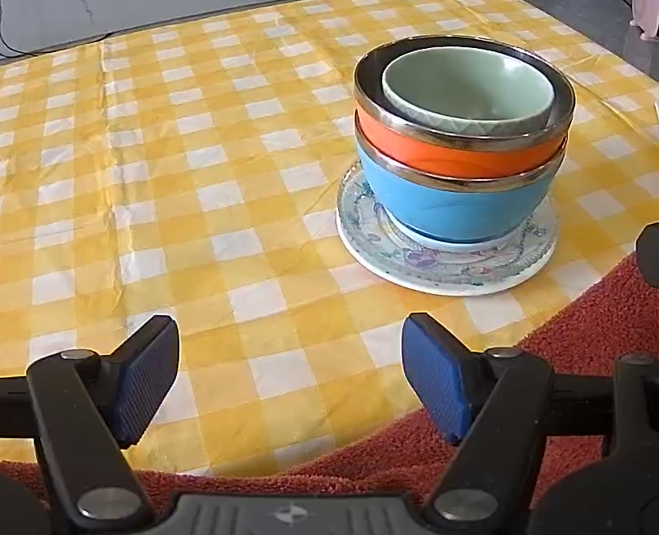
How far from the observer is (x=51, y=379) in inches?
3.51

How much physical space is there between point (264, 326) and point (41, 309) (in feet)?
0.474

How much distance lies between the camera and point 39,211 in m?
0.426

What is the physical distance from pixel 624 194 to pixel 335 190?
22.0 cm

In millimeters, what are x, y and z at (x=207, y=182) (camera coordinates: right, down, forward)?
(-91, -62, 444)

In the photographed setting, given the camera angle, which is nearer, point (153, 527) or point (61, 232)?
point (153, 527)

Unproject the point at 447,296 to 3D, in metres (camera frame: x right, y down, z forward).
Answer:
(0.069, 0.018, 0.354)

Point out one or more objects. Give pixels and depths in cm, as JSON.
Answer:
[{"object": "red cloth", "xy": [613, 315], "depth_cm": 20.8}, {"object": "yellow checked table", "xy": [43, 193], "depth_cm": 44.1}, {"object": "patterned plate", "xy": [446, 262], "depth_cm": 35.7}, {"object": "blue bowl", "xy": [450, 197], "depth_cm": 30.3}, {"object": "green bowl", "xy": [467, 91], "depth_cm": 35.1}, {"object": "orange bowl", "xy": [442, 156], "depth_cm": 29.1}]

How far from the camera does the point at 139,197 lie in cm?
43.5

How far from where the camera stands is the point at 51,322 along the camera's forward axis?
1.134 ft

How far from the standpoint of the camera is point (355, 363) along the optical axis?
0.324 m

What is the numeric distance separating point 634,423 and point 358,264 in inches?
12.00

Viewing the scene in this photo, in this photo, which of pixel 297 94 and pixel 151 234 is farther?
pixel 297 94

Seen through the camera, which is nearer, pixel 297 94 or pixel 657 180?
pixel 657 180

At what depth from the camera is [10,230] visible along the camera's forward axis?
1.338 ft

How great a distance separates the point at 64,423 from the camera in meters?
0.078

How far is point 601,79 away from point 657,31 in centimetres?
128.9

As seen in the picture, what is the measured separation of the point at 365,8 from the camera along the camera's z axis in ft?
2.280
